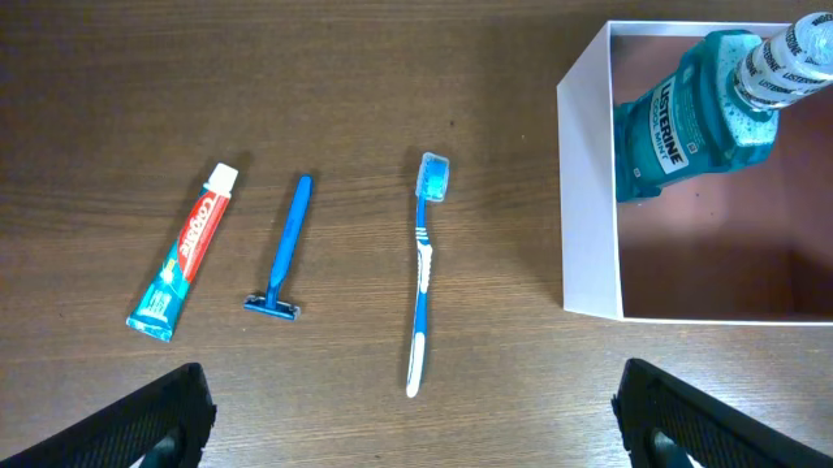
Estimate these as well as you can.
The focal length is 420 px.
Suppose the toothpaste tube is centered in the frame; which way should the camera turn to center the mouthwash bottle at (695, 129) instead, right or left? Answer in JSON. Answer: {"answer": "right"}
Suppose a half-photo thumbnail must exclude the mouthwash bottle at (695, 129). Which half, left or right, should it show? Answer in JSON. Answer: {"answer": "left"}
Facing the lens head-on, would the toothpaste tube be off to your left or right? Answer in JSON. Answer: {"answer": "right"}
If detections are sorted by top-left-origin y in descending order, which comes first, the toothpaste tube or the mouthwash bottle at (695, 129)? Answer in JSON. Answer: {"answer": "the toothpaste tube"}
